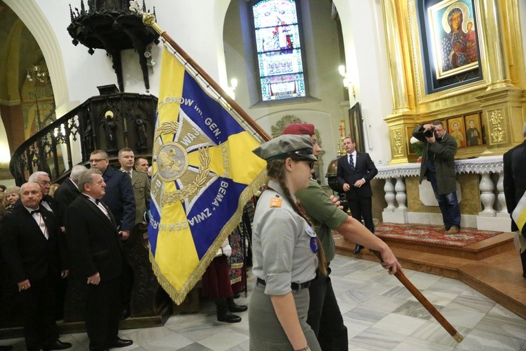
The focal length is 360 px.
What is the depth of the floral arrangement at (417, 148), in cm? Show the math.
Endpoints: (413, 136), (418, 157)
Physical size ≈ 36.4 cm
Apparent size = √((418 - 413)² + (157 - 136)²) = 22 px
Depth = focal length × physical size / apparent size = 360 × 36.4 / 22 = 595.6 cm
